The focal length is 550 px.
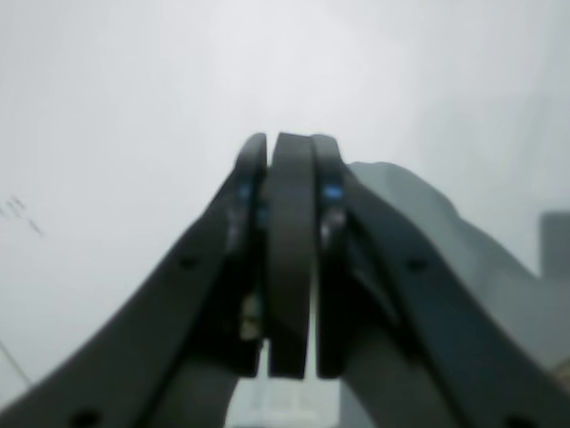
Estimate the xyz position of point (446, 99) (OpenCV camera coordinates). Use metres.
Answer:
(0.039, -0.027, 0.133)

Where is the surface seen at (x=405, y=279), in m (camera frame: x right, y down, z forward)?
(0.017, 0.009, 0.078)

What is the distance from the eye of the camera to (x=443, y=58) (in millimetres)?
132

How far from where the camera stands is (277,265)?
0.289 ft

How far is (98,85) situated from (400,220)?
10.0cm

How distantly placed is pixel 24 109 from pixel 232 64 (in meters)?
0.064

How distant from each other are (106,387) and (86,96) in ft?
0.370

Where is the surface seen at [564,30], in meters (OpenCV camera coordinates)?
(0.063, -0.041, 0.124)

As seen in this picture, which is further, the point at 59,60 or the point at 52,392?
the point at 59,60

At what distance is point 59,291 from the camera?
6.63 inches

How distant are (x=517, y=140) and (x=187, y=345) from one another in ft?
0.321

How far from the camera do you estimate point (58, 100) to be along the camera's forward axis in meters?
0.158

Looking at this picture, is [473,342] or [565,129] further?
[565,129]

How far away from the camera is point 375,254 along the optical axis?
85mm

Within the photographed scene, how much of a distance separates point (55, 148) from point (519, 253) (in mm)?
129

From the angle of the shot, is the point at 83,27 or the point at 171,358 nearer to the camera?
the point at 171,358

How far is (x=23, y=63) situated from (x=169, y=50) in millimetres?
44

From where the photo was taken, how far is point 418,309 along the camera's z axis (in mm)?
72

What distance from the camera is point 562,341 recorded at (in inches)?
5.34

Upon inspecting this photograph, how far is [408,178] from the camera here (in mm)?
138

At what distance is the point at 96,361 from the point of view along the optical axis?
0.214 ft
